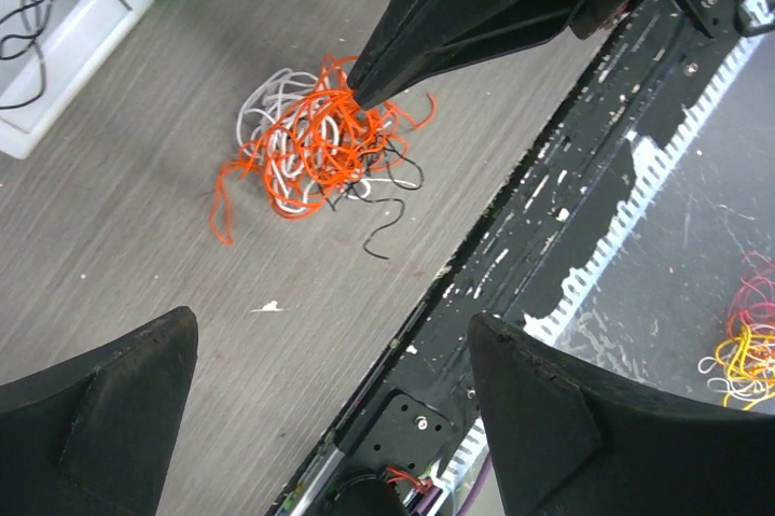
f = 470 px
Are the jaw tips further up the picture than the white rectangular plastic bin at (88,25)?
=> No.
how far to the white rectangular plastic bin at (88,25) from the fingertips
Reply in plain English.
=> Around 8.5 in, I'd say.
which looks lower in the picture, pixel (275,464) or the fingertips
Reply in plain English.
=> Pixel (275,464) is lower in the picture.
